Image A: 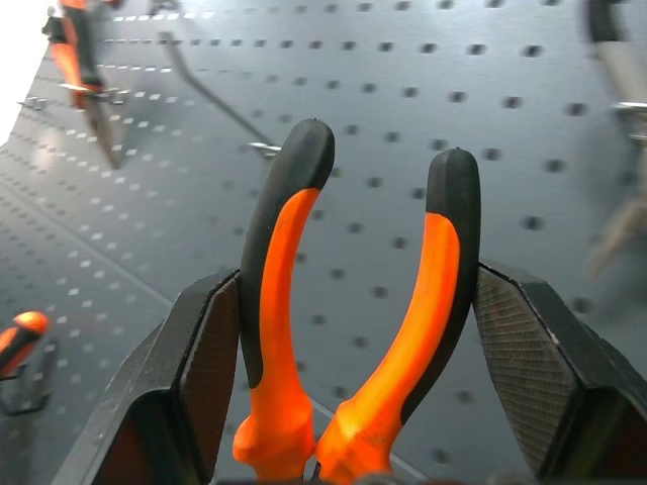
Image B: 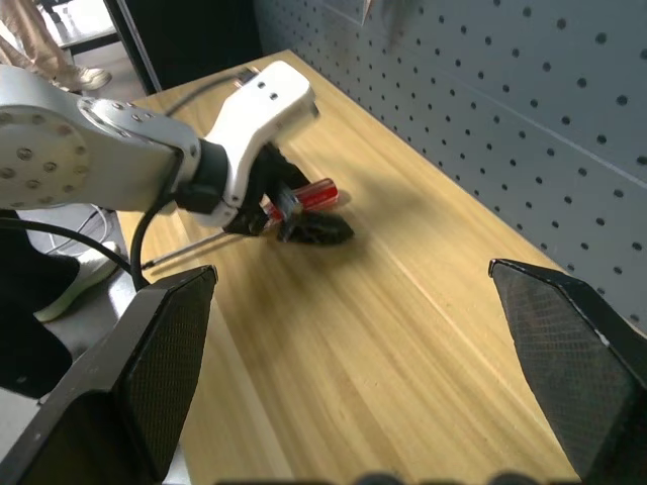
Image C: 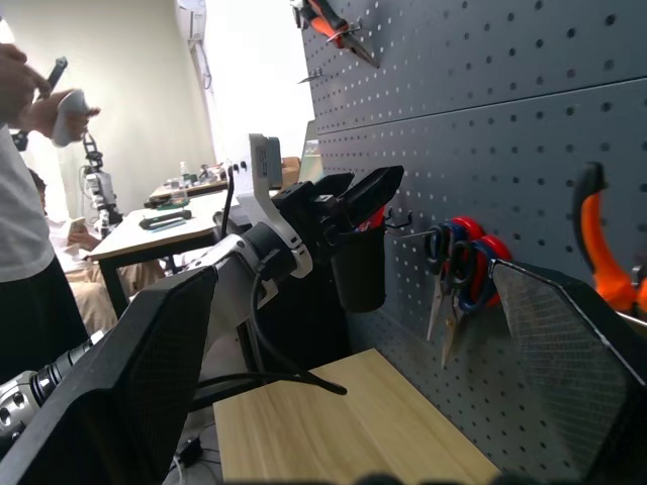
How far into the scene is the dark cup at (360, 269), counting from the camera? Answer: about 46.9cm
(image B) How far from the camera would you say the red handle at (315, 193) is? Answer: about 35.2cm
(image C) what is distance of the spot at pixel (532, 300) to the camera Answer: about 8.7cm
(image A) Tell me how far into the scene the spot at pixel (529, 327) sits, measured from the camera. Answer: about 7.2cm
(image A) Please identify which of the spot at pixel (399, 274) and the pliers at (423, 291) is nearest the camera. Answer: the pliers at (423, 291)
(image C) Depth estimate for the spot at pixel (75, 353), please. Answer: about 36.6cm
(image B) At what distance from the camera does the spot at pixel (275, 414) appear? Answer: about 25.2cm
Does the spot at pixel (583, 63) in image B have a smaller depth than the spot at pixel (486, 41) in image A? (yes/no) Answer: no
